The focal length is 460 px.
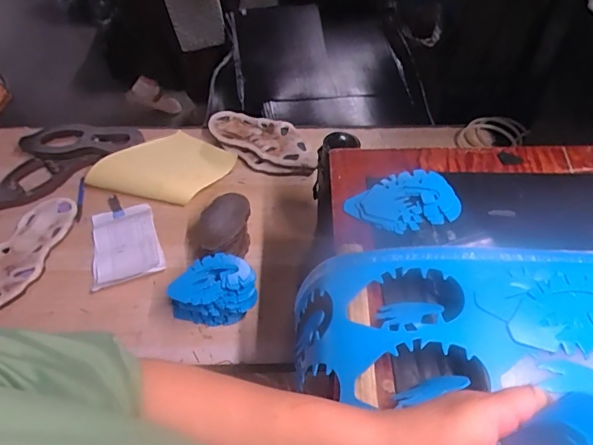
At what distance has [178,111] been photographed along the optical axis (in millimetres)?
2266

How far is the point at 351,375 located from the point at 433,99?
4.516 ft

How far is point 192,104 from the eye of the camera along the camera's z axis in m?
2.21

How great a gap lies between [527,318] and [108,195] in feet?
2.80

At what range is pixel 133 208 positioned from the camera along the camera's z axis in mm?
972

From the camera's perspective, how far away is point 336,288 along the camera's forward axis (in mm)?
525

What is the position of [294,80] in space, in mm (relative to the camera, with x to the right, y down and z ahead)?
(-6, -456, 1463)

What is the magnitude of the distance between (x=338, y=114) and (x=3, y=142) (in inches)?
35.98

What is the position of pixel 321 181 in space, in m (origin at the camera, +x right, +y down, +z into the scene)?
(0.048, -0.081, 0.898)

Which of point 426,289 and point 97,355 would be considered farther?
point 426,289

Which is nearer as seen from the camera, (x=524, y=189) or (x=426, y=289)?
(x=426, y=289)

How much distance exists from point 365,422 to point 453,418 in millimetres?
55

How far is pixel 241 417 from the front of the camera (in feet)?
1.03

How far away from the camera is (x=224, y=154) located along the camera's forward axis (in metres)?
1.06

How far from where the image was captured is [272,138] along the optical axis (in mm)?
1072

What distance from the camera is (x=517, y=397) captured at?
29.0cm

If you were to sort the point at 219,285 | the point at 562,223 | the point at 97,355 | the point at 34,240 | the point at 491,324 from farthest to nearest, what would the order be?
1. the point at 34,240
2. the point at 219,285
3. the point at 562,223
4. the point at 491,324
5. the point at 97,355

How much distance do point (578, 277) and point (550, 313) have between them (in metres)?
0.06

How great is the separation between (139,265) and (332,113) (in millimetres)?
838

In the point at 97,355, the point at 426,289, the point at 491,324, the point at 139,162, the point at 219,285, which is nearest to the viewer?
the point at 97,355

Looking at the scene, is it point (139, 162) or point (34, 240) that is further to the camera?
point (139, 162)

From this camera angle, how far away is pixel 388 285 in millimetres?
518

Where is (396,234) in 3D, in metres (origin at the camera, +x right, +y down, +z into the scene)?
(0.130, 0.016, 0.595)
